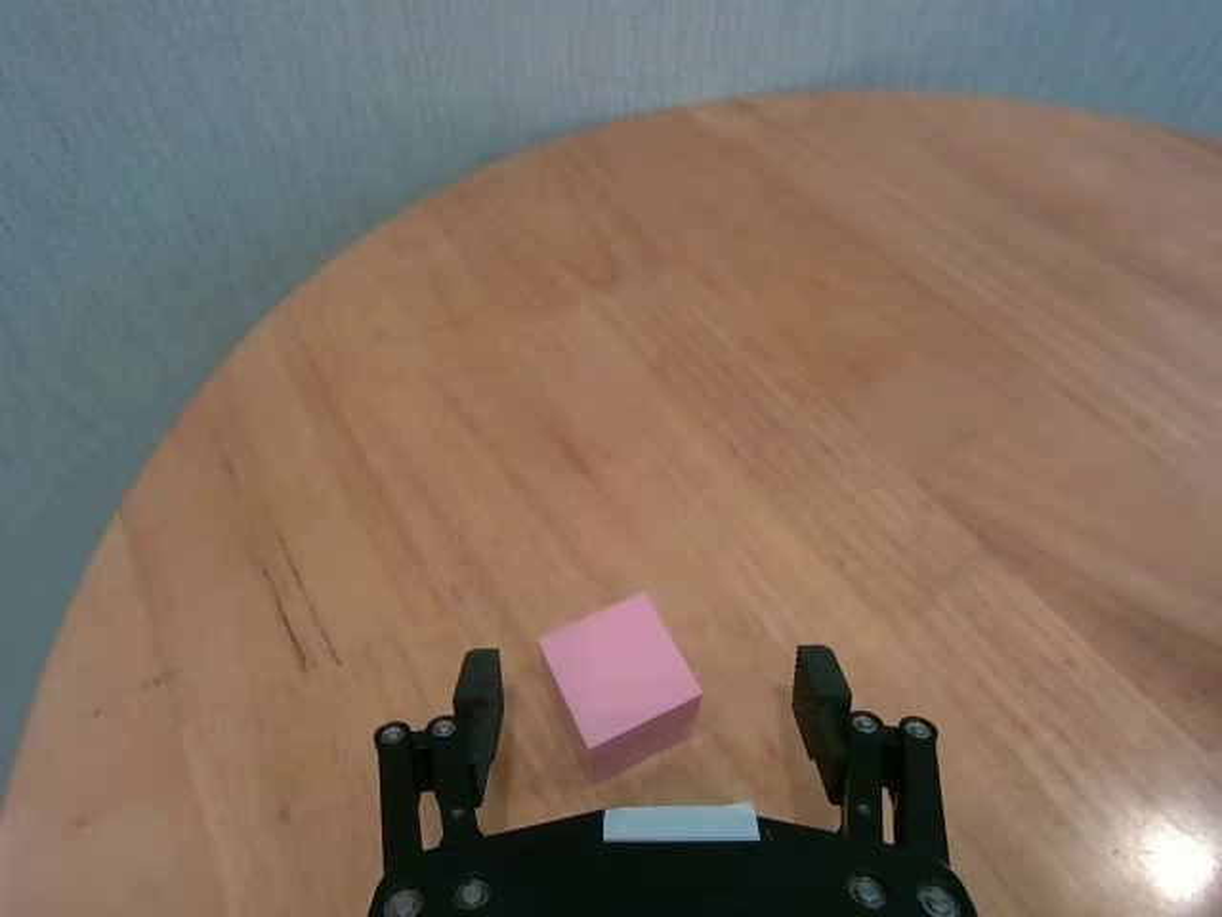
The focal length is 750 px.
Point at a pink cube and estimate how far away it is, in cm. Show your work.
Location: (631, 688)
Edges: (594, 613), (655, 751)
Apparent span = √((655 − 594)² + (751 − 613)²) = 151 px
Physical span ≈ 3.8 cm
Depth = focal length × physical span / apparent span = 750 × 3.8 / 151 = 18.9 cm
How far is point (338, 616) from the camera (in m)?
0.218
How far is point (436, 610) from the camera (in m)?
0.219
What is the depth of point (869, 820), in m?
0.119
